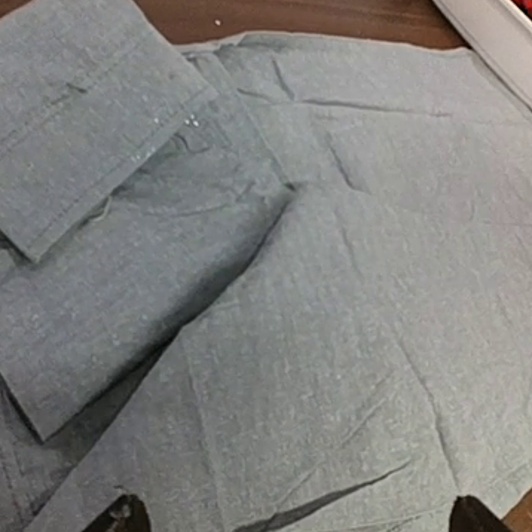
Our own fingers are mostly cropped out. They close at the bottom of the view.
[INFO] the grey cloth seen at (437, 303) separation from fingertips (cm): 19.1
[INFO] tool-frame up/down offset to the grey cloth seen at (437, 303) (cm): 4.2 down
